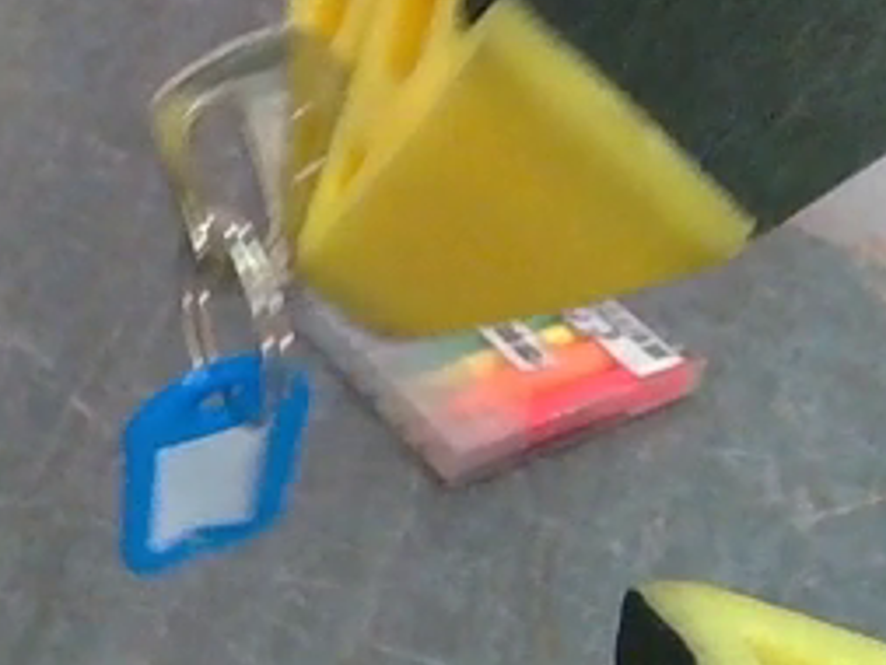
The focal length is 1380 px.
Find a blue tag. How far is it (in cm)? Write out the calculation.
Location: (204, 460)
Edge pixels: (123, 461), (294, 467)
Span in the image = √((294 − 123)² + (467 − 461)²) = 171 px
Real span ≈ 1.8 cm
Depth = focal length × real span / span in the image = 1380 × 1.8 / 171 = 14.5 cm
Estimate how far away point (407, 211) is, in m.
0.12
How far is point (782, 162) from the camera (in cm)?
12.2
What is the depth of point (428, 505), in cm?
47.5
